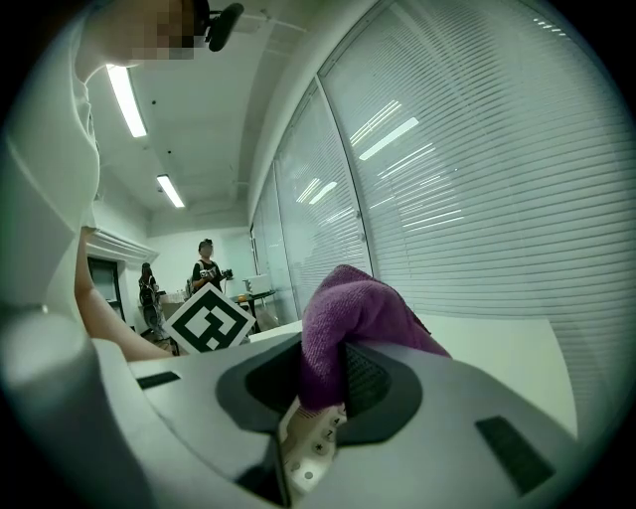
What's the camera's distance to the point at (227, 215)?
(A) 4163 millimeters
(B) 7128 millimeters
A
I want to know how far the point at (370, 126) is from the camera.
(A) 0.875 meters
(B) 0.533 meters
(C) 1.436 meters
B
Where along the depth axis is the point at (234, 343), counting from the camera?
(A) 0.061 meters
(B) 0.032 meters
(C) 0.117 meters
C
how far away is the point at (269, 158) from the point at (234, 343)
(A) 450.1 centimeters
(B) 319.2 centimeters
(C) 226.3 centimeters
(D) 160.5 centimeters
C
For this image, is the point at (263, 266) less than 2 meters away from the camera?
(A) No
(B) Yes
A
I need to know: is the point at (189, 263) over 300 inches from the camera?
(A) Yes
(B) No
B
